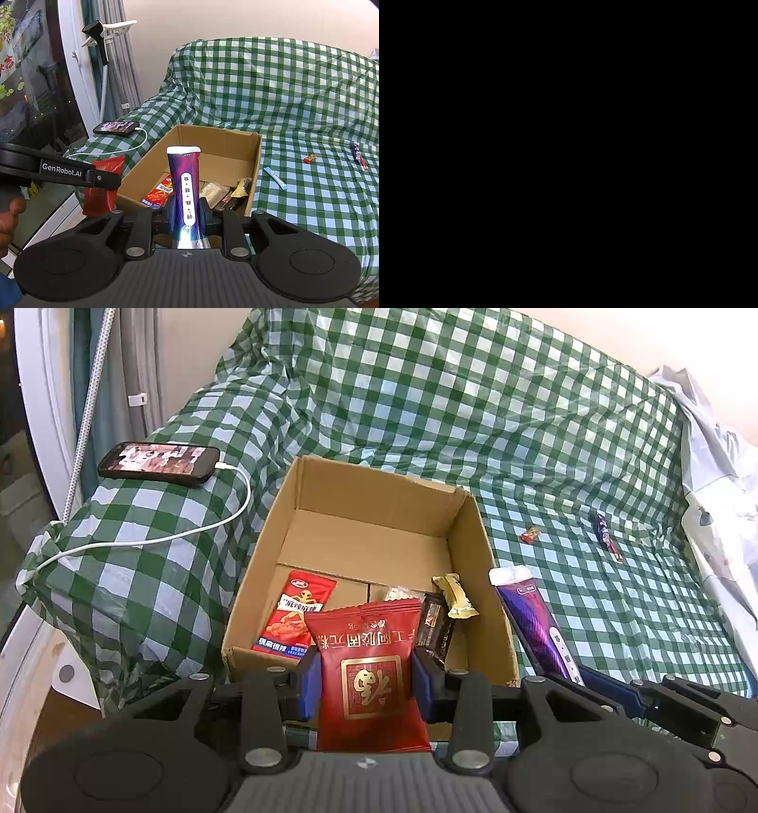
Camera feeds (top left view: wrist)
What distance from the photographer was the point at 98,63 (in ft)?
2.75

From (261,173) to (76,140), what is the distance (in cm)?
143.2

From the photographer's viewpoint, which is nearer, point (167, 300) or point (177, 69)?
point (167, 300)

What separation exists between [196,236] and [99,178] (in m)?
0.10

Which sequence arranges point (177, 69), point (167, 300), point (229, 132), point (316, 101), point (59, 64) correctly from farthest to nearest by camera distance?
point (59, 64)
point (177, 69)
point (316, 101)
point (229, 132)
point (167, 300)

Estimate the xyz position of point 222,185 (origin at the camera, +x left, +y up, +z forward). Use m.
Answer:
(-0.090, -0.072, 0.458)

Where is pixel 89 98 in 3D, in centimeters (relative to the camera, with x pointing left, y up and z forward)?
(69.1, 42.0, 105.8)

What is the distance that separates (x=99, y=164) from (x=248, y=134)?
425mm

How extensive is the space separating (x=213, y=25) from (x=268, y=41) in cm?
32.8

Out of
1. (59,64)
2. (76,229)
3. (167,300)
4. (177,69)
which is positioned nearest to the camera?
(167,300)

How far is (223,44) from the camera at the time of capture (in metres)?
0.69

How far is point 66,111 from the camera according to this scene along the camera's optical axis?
116.6 cm

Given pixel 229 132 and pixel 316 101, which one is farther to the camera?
pixel 316 101

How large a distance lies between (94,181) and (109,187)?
0.102 ft

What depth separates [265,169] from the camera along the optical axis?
1.796ft

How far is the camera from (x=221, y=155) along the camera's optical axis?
590 millimetres

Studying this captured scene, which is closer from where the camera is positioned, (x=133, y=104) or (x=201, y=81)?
(x=201, y=81)

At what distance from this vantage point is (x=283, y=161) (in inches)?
22.37

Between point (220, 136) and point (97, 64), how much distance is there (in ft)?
2.83

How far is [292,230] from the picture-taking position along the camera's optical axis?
6.7 centimetres

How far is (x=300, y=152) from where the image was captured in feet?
1.93

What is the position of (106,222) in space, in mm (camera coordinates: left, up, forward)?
(41, -32, 78)

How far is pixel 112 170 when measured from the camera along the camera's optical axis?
0.20 m
